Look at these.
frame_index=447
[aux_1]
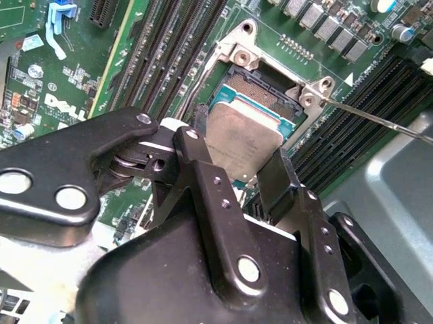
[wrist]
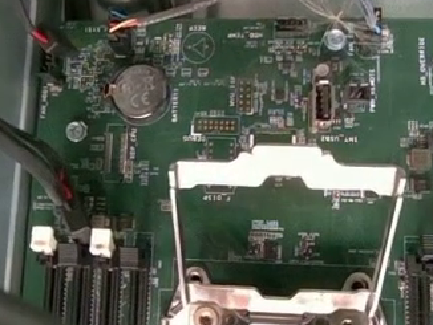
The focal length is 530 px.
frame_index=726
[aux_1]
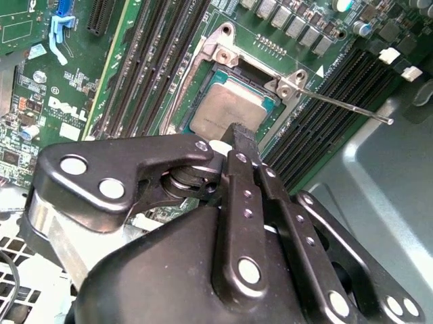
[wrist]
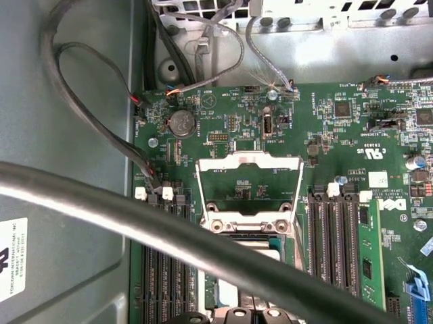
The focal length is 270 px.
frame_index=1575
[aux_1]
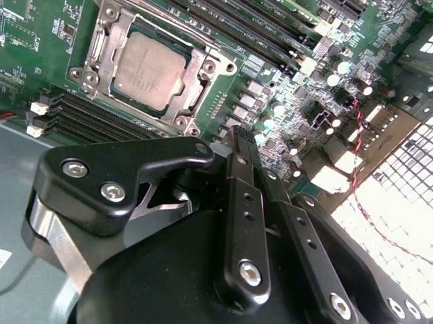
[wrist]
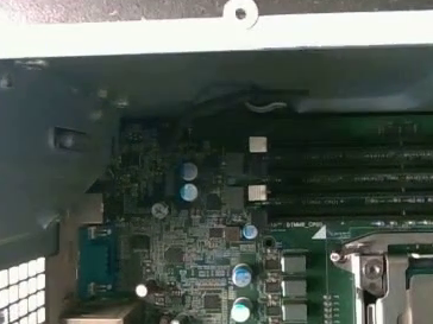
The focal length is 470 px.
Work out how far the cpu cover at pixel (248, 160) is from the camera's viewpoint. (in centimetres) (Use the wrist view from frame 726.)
15.2 cm
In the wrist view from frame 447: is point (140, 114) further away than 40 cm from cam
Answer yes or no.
no
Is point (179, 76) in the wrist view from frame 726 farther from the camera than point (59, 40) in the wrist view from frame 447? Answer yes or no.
yes
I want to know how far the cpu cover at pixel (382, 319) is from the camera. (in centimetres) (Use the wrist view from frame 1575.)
19.8 cm
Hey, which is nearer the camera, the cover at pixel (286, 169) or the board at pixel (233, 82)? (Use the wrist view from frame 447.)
the cover
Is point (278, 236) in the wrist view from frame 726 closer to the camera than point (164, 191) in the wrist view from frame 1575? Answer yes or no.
yes
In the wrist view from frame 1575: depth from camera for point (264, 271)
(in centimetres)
21.3 cm
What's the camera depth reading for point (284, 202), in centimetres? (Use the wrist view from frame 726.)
19.6 cm
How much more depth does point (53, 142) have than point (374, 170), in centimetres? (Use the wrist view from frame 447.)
5.9 cm
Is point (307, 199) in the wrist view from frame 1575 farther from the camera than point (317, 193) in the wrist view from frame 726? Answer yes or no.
yes
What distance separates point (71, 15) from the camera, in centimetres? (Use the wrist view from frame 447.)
21.5 cm
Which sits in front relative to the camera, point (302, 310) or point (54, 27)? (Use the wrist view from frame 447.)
point (302, 310)
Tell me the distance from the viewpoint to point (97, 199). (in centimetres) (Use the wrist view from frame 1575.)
19.8 cm
